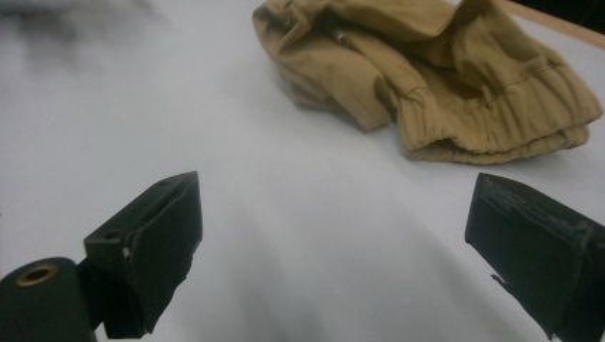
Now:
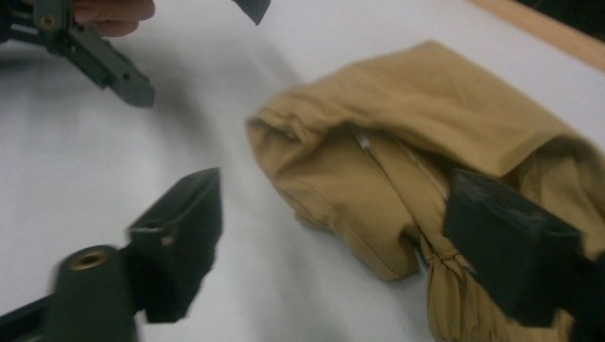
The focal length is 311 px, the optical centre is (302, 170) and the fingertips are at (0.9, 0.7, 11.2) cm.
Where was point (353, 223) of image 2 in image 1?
[340, 77]
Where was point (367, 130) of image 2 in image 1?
[340, 22]
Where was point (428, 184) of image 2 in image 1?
[389, 52]
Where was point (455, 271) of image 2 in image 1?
[416, 99]
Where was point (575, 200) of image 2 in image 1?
[485, 41]
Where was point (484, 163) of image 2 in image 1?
[425, 28]
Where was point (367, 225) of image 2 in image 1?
[350, 76]
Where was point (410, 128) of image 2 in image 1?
[373, 8]
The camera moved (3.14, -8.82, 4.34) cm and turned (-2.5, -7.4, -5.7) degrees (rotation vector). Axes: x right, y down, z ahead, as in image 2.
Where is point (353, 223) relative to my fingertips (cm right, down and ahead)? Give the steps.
Same point in image 1: (340, 77)
Lens distortion: small
With the camera's turn undone = (340, 77) rotated by (2.5, 7.4, 5.7) degrees = (393, 66)
Shift in y = 66 - 223 = -157 px
Pixels from centre = 66 - 170 = -104 px
Depth = (focal length * move down - pixels from centre * move ahead) / shift = (311 * (-8.82) - (-104) * 4.34) / (-157) = (-2743.02 - (-451.36)) / (-157) = -2291.66 / (-157) = 14.6 cm
Right of the camera = (x - centre x) * depth / focal length = (353 - 302) * 14.6 / 311 = 2.4 cm
Down from the camera = (y - centre y) * depth / focal length = (223 - 170) * 14.6 / 311 = 2.5 cm
Offset = (right, down, depth) - fingertips = (2.4, 2.5, 14.6) - (0.9, 0.7, 11.2) = (1.5, 1.8, 3.4) cm
Is that point where the fingertips would close? no
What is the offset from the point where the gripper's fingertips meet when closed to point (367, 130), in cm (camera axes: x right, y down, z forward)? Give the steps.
Same point in image 1: (340, 22)
Lens distortion: small
With the camera's turn undone = (340, 22) rotated by (2.5, 7.4, 5.7) degrees = (399, 7)
Shift in y = 7 - 130 = -123 px
Pixels from centre = 7 - 170 = -163 px
Depth = (focal length * move down - pixels from centre * move ahead) / shift = (311 * (-8.82) - (-163) * 4.34) / (-123) = (-2743.02 - (-707.42)) / (-123) = -2035.6 / (-123) = 16.5 cm
Right of the camera = (x - centre x) * depth / focal length = (367 - 302) * 16.5 / 311 = 3.4 cm
Down from the camera = (y - centre y) * depth / focal length = (130 - 170) * 16.5 / 311 = -2.1 cm
Offset = (right, down, depth) - fingertips = (3.4, -2.1, 16.5) - (0.9, 0.7, 11.2) = (2.5, -2.8, 5.3) cm
Is that point where the fingertips would close? no
